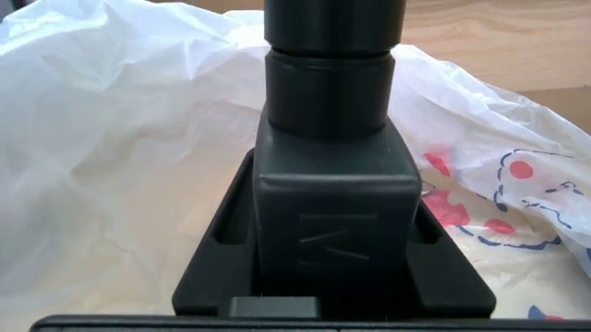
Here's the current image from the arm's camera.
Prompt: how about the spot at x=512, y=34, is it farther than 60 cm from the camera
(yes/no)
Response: No

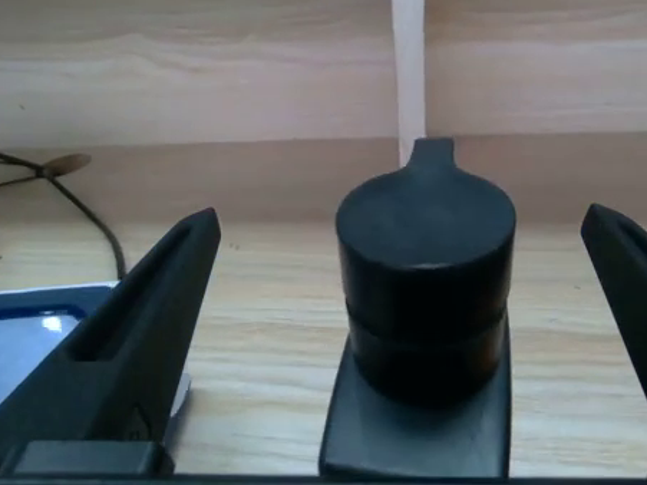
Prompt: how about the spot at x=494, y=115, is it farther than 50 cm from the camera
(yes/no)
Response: No

